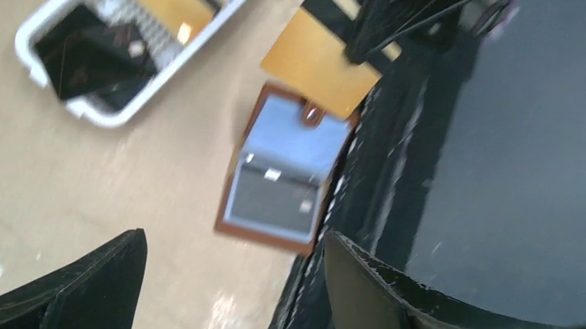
Would you agree or disagree that, from the camera's view, the black card @ x=90, y=50 is not on the gripper's left? Return JSON.
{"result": "disagree"}
For someone looking through this camera's viewfinder, is the white tray @ x=25, y=38 on their left or right? Return JSON.
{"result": "left"}
